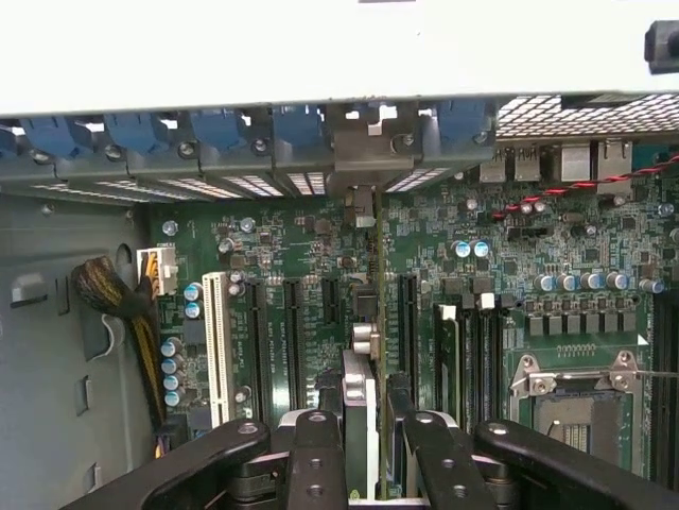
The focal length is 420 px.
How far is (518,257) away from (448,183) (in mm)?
56

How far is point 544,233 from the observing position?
215 millimetres

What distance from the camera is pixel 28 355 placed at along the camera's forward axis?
14.0 cm

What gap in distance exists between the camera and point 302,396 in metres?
0.230

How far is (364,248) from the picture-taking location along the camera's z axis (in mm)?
227

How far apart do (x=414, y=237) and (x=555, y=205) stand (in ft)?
0.261

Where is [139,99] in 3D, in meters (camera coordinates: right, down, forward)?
(-0.035, -0.029, 0.074)

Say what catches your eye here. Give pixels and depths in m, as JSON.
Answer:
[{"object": "blue latches", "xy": [219, 129], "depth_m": 0.102}, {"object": "motherboard", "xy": [530, 256], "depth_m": 0.229}, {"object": "gpu", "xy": [361, 409], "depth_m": 0.126}]

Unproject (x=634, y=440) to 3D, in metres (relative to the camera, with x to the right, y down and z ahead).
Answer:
(0.170, 0.103, 0.237)

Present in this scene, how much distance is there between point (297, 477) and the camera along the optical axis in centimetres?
7.9

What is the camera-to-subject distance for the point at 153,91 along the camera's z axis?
2.89 inches

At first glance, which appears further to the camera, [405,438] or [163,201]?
[163,201]

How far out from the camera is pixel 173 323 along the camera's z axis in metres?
0.227

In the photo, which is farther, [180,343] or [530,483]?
[180,343]

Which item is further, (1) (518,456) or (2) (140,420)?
(2) (140,420)

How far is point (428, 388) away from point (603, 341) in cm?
10.2

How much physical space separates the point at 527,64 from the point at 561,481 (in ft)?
0.268

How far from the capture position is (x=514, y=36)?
2.91 inches
